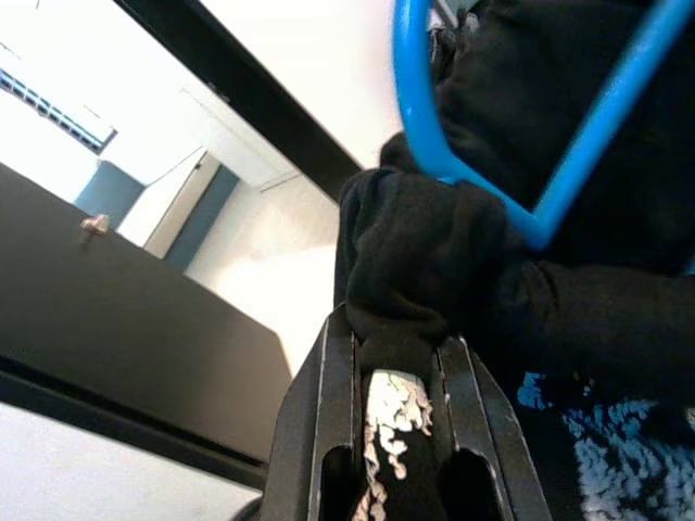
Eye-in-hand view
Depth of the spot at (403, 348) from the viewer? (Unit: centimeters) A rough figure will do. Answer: That's 8 centimeters.
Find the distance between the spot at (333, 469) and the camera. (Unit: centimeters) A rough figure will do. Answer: 6 centimeters or so.
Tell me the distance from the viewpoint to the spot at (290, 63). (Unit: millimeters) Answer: It's 985 millimeters away.
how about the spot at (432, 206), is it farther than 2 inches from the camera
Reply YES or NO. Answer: YES
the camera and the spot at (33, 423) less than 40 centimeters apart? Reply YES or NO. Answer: NO
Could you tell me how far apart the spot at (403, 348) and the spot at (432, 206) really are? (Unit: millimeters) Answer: That's roughly 28 millimeters.
